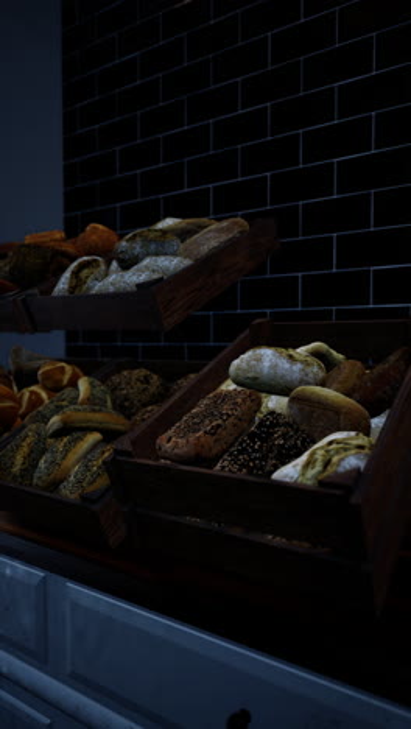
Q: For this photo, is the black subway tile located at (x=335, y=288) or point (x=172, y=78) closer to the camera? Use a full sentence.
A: Of the black subway tile located at (x=335, y=288) and point (x=172, y=78), nearest the camera position is the black subway tile located at (x=335, y=288).
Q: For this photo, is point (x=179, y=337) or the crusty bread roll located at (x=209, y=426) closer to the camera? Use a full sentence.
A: Of point (x=179, y=337) and the crusty bread roll located at (x=209, y=426), nearest the camera position is the crusty bread roll located at (x=209, y=426).
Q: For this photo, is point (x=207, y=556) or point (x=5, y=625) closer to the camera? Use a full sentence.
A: Of point (x=207, y=556) and point (x=5, y=625), nearest the camera position is point (x=207, y=556).
